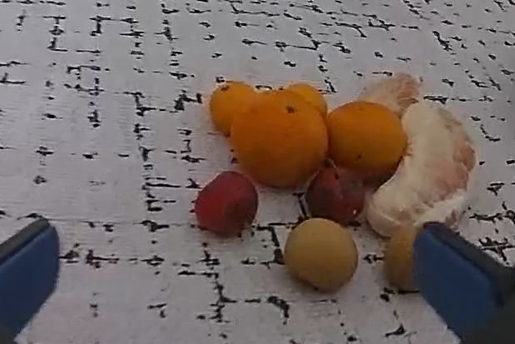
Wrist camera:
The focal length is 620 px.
If the small dark red fruit @ x=225, y=205 stays put and the small yellow fruit @ x=318, y=250 is nudged so they touch, which way is the small yellow fruit @ x=318, y=250 nudged, left or right, as the camera sees it? Answer: Left
If a tool sweeps the small dark red fruit @ x=225, y=205 leftward in the camera image, does the small dark red fruit @ x=225, y=205 get closer to the small yellow fruit @ x=318, y=250? Answer: No
